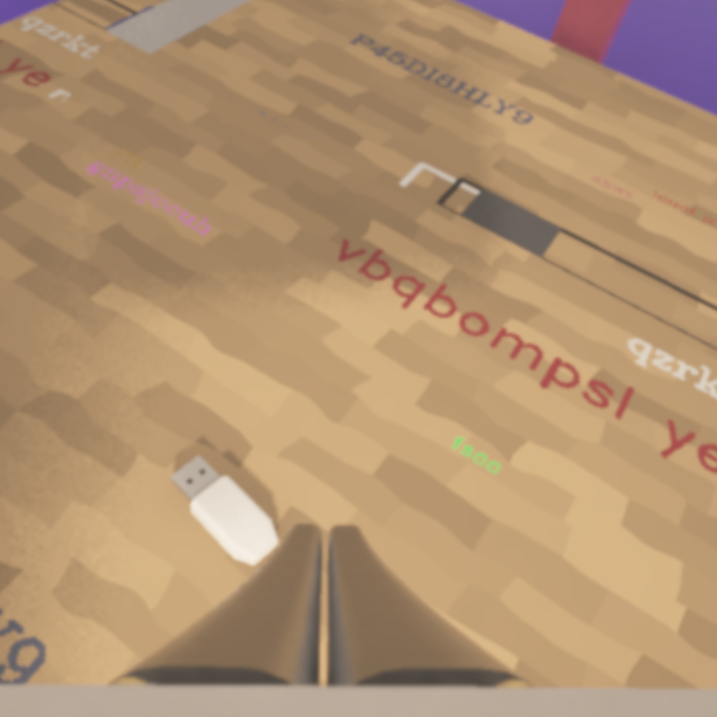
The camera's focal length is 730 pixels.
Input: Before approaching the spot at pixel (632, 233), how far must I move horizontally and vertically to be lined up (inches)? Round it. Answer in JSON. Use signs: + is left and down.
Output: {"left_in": -6, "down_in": 0}
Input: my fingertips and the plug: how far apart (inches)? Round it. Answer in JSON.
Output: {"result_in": 5}
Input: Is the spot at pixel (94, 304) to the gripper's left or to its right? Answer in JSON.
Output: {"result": "left"}
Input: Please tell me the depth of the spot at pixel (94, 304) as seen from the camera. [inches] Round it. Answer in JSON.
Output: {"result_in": 11}
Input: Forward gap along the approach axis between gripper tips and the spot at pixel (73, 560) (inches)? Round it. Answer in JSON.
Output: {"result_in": 3}
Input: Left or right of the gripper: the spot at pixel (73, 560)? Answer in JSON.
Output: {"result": "left"}
